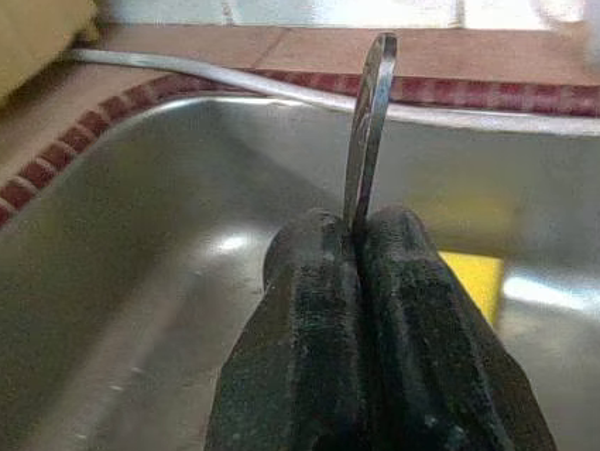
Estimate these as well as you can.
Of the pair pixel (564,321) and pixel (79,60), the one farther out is pixel (79,60).
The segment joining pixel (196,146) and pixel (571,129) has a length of 25.9 cm.
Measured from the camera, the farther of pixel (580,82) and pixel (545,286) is pixel (545,286).
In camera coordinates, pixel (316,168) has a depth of 40.6 cm.
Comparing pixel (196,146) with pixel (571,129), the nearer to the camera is pixel (571,129).
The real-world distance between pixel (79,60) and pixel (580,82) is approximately 38.1 cm.
